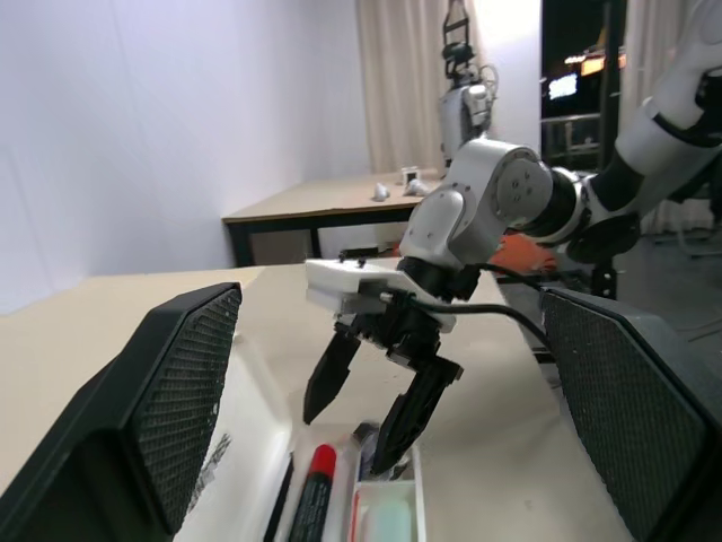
(1) What's the length of the vector from the point at (394, 339) to the point at (319, 385)? In mm, please. A rough figure will do. Just the number.
Solution: 69
(2) Please give distance of the point at (126, 75) from the point at (519, 353). In mm, please. A rough figure will do. Just the number.
Solution: 951
(3) How far is the point at (319, 385) from me, looking through this camera? In mm, please. A rough figure will do. Just the number.
Solution: 316
(4) Which is the closer of the two, the point at (394, 339) or the point at (519, 353)?
Solution: point at (394, 339)
(5) Work out how far the point at (608, 387) is from the point at (521, 343). In mm, please. A rough figure will do. Just the number.
Solution: 366
